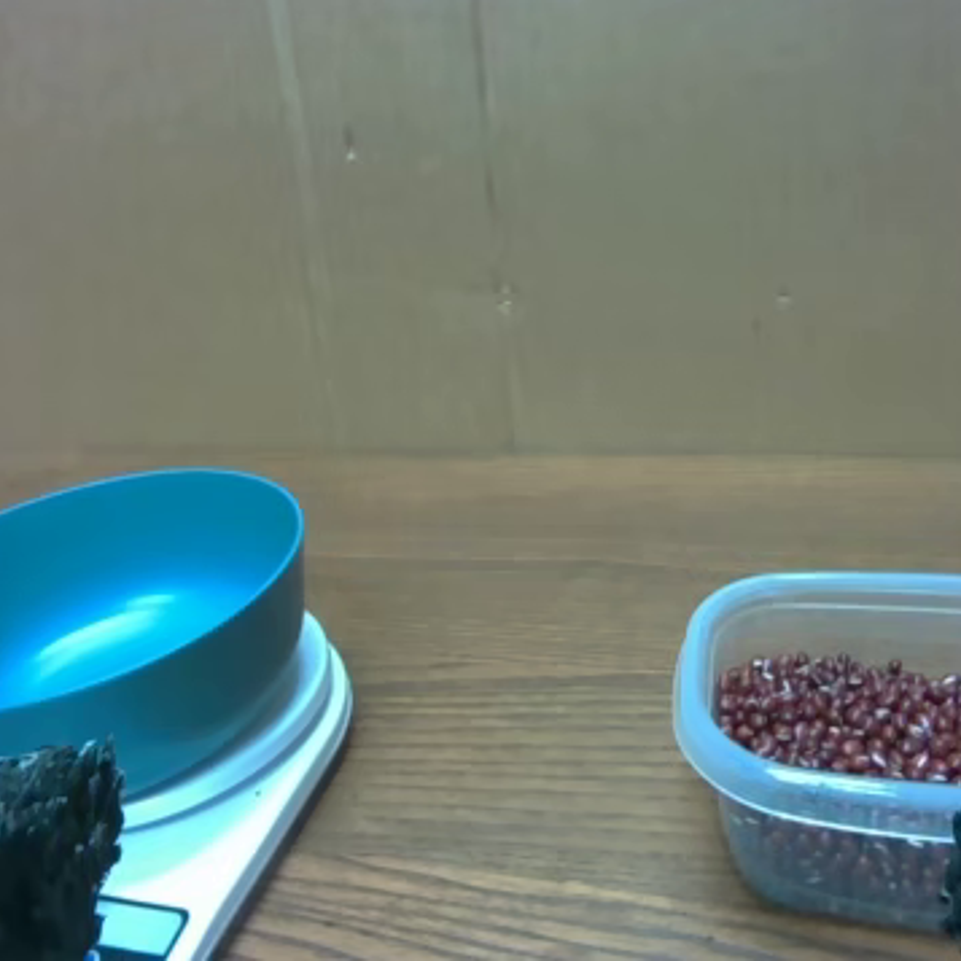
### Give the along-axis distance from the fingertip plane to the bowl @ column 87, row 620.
It's 25.8cm.

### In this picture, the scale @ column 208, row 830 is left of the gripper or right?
Left, that's it.

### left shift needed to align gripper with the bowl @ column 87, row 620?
Yes

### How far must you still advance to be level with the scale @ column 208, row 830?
15.9cm from the fingertips.

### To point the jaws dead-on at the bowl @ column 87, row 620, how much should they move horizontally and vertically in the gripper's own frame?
Move the gripper 21.2cm to the left and 15.4cm down.

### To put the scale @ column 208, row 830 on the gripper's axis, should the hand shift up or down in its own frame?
Move the gripper down.

